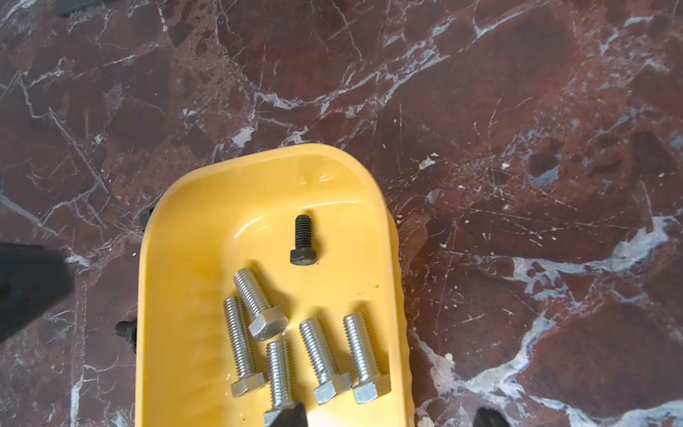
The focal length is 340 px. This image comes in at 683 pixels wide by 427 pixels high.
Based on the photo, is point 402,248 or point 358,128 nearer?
point 402,248

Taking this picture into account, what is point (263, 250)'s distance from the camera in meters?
0.274

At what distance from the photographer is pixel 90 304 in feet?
1.145

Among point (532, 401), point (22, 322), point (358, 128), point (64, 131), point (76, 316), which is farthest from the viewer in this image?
point (64, 131)

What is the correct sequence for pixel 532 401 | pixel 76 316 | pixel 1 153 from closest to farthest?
1. pixel 532 401
2. pixel 76 316
3. pixel 1 153

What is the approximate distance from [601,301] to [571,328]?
22 mm

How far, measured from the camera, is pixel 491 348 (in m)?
0.199

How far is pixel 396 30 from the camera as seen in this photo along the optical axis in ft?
0.851

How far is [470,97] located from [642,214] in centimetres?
12.3

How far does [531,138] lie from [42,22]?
542 mm

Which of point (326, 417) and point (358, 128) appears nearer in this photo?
point (326, 417)

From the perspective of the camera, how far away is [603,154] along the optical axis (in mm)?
189

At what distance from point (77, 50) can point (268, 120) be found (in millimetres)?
266

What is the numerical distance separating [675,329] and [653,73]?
138mm

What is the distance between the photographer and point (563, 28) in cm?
20.9

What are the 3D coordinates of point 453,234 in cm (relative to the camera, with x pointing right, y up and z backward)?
(7.4, -1.3, -21.9)

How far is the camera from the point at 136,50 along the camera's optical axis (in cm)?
37.6

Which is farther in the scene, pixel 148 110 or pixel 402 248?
pixel 148 110

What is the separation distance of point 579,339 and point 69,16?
1.860ft

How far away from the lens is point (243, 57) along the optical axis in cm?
31.7

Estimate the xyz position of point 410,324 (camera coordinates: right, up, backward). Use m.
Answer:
(0.047, -0.069, -0.222)

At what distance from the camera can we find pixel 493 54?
0.226m

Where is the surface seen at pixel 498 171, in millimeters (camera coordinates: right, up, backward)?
(102, 25, -213)
